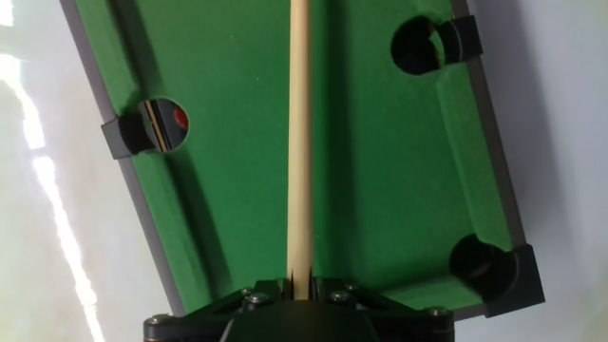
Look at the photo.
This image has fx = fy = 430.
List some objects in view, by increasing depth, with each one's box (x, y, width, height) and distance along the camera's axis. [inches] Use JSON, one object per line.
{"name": "green toy pool table", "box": [62, 0, 481, 318], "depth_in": 11.0}
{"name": "red ball", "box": [173, 105, 16, 25], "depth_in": 11.3}

